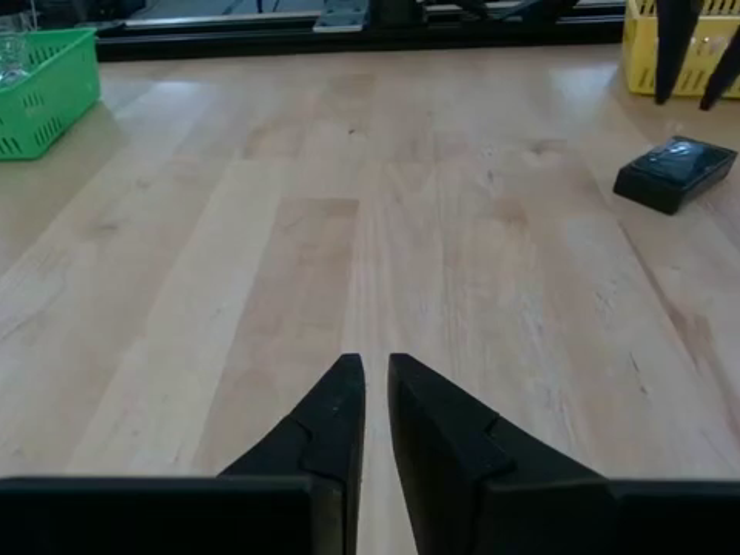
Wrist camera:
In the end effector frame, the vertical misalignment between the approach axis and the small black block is 2.0 cm up.
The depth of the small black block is 26.7 cm.
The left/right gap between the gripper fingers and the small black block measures 17.9 cm right.
